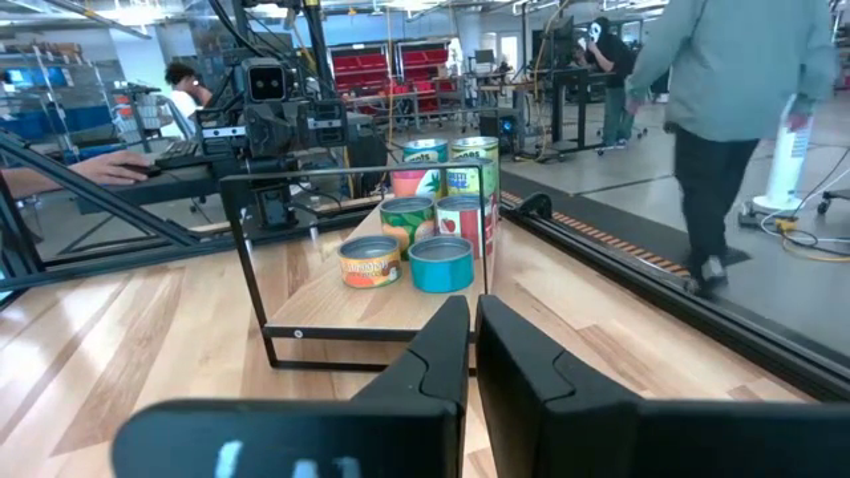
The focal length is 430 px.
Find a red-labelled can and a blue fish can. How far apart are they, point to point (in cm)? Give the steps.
Red-labelled can: at (458, 207), depth ≈ 47.1 cm
Blue fish can: at (441, 254), depth ≈ 43.2 cm
Difference in the image plane ≈ 5.4 cm
Depth difference = 47.1 - 43.2 = 3.9 cm
Distance = √(difference in the image plane² + depth difference²) = √(5.4² + 3.9²) = 6.7 cm
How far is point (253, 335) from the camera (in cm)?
45.6
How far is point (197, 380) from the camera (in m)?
0.394
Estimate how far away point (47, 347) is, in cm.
47.0
